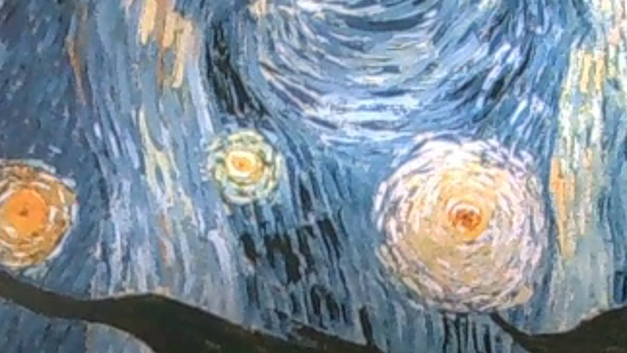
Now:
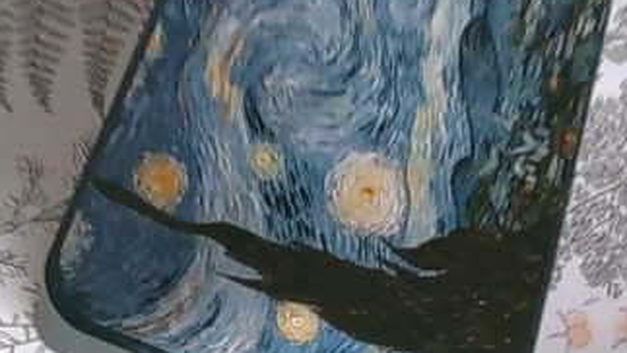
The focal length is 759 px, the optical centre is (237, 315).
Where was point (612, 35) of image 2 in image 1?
out of view
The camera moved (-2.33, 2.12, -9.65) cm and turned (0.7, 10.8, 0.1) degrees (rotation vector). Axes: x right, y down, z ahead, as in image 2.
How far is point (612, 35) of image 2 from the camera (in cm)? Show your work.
In image 1: out of view, so can't triangulate
Depth by eye ≈ 33.7 cm
